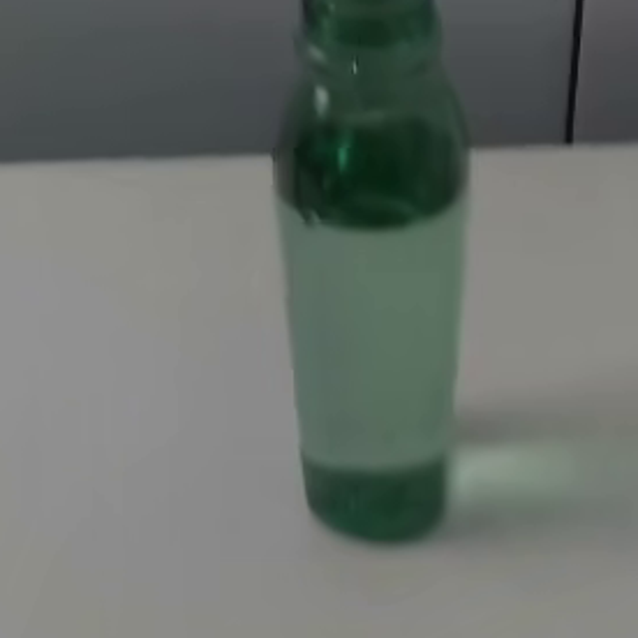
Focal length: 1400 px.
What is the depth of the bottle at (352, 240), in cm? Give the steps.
Actual size ≈ 6.0 cm
Opposite edges: (283, 240), (463, 240)
Size in pixels = 463 − 283 = 180 px
Depth = focal length × actual size ÷ size in pixels = 1400 × 6.0 ÷ 180 = 46.7 cm
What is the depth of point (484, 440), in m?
0.589
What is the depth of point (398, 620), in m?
0.516
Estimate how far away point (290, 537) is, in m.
0.546
